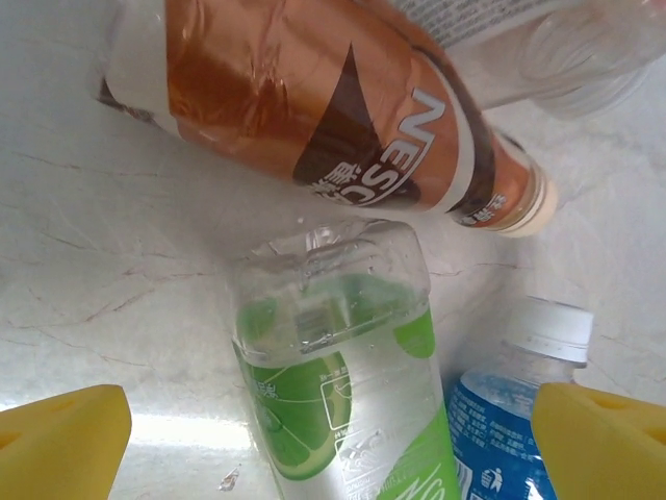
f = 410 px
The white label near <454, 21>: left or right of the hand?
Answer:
Right for the white label near <454, 21>.
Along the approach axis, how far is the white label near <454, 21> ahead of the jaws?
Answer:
0.07 m from the fingertips.
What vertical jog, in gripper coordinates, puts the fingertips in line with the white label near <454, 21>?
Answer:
You'd move 0.08 m up.
